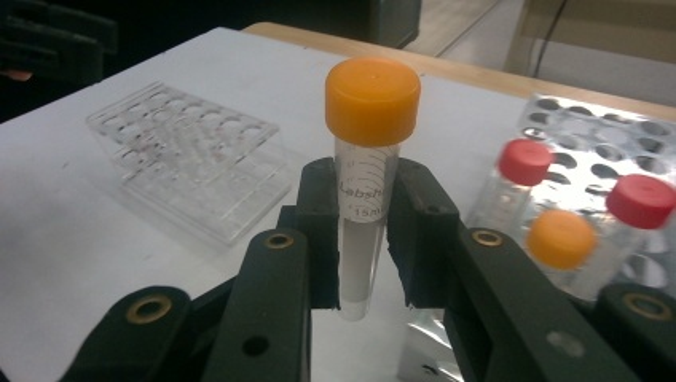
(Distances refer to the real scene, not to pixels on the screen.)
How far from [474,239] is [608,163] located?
21.9 centimetres

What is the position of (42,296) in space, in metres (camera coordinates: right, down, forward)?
(-0.222, 0.080, 0.259)

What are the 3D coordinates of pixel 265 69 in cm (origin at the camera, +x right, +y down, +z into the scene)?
(-10.6, -17.8, 50.8)

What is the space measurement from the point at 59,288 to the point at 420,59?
53.0 centimetres

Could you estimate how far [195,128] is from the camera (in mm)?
287

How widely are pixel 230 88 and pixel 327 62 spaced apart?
14.7 centimetres

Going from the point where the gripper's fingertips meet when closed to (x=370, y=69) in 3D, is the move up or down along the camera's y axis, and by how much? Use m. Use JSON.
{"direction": "up", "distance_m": 0.031}

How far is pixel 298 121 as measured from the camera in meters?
0.407

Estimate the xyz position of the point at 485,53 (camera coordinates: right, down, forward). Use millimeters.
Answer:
(894, -833, 2086)

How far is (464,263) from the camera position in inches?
2.74

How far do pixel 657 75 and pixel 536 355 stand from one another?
96.52 inches

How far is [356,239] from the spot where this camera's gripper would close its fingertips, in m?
0.018

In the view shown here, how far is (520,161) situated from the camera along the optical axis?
144 millimetres

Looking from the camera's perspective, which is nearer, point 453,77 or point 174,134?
point 174,134

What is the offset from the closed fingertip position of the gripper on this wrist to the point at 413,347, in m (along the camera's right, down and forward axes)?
(0.029, 0.072, 0.060)

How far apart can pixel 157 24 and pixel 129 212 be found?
74.4 centimetres

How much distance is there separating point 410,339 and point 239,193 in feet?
0.577

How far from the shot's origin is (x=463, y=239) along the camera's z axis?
7.3 cm

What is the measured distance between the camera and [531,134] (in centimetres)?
25.5

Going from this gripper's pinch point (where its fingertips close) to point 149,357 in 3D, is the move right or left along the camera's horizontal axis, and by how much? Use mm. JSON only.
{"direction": "left", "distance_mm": 35}

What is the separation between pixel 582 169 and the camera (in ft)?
0.741

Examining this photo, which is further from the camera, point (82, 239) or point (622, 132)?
point (82, 239)

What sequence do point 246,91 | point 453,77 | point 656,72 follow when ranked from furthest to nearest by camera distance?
point 656,72 → point 453,77 → point 246,91

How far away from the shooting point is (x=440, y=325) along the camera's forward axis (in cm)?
16.0

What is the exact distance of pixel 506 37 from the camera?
7.349 feet

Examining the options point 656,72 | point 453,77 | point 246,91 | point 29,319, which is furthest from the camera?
point 656,72

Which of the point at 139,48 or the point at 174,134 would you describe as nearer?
the point at 174,134
